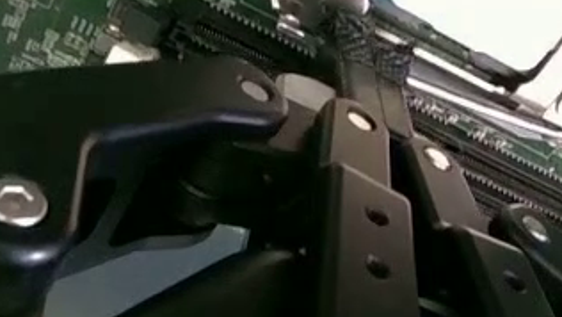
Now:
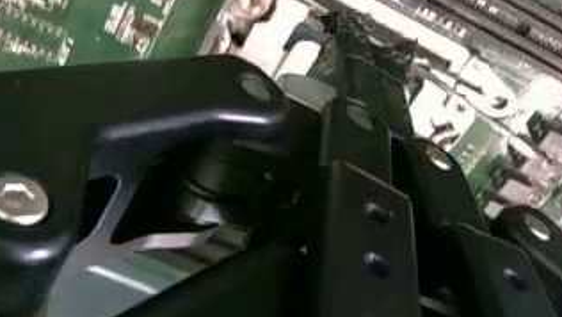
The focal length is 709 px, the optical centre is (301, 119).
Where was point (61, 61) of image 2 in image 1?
out of view
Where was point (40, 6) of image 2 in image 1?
out of view
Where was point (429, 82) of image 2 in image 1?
out of view
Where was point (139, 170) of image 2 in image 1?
on the gripper
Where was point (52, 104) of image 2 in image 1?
on the gripper
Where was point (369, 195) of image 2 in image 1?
on the gripper
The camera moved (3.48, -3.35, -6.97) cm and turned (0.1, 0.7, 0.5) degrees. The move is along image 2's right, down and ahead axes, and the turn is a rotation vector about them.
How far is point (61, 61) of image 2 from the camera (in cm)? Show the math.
Same point in image 1: out of view, so can't triangulate
Estimated depth: about 21.2 cm
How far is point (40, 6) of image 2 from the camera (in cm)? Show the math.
Same point in image 1: out of view, so can't triangulate
Estimated depth: about 20.3 cm
